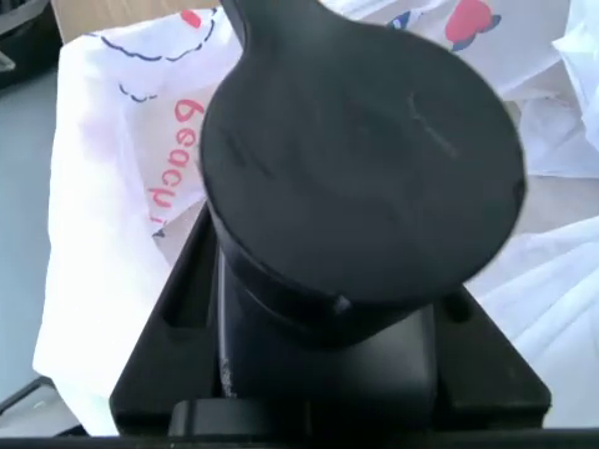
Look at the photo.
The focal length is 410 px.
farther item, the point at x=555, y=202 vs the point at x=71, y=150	The point at x=555, y=202.
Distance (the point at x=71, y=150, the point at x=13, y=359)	1060 millimetres.
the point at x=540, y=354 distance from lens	180 millimetres.
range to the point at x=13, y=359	952 millimetres.
